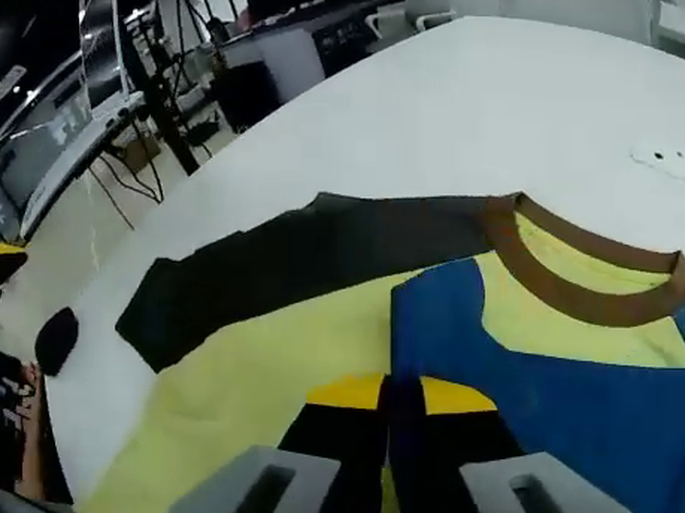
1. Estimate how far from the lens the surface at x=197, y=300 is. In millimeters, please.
224 mm
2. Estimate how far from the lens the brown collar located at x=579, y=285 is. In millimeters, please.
135 mm
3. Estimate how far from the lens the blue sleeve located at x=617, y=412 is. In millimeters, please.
87 mm
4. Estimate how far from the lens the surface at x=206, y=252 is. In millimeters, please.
254 mm
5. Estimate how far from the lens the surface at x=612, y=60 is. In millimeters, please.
307 mm
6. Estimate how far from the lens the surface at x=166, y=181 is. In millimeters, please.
2459 mm
